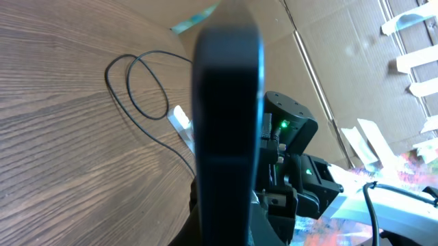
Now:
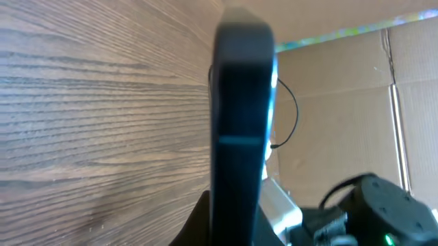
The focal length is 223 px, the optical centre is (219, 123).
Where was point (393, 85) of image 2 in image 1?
[295, 31]
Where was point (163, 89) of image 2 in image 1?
[43, 114]
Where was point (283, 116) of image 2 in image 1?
hidden
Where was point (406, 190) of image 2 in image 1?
[331, 119]
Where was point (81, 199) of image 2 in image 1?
out of view
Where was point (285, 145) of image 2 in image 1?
hidden
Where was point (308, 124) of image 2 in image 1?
hidden
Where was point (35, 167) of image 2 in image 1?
out of view
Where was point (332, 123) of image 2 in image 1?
hidden
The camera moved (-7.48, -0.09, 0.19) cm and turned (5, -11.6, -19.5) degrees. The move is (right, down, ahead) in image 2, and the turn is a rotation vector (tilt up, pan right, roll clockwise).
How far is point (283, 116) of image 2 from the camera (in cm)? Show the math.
In image 1: hidden, so can't triangulate
Depth by eye: about 98.2 cm
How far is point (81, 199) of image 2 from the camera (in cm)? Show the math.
In image 1: out of view, so can't triangulate
Depth by eye: about 20.7 cm
